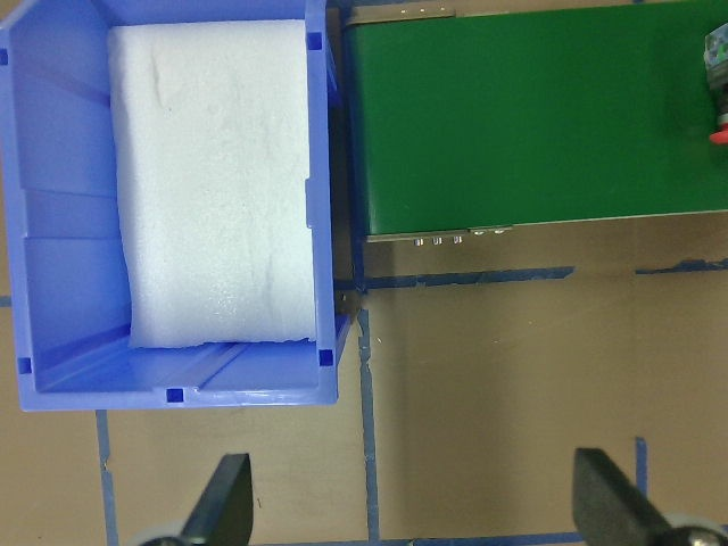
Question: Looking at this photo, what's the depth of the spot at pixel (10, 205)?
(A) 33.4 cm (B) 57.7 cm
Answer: (A) 33.4 cm

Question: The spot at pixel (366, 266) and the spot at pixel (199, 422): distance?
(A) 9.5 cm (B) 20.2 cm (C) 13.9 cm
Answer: (B) 20.2 cm

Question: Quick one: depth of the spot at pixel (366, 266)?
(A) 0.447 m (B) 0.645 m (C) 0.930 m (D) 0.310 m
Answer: (A) 0.447 m

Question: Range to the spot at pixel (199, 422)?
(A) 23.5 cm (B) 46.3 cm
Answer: (B) 46.3 cm

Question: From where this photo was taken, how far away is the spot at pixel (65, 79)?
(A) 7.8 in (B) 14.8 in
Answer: (B) 14.8 in

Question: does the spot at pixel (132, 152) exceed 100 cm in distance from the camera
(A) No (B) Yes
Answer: (A) No

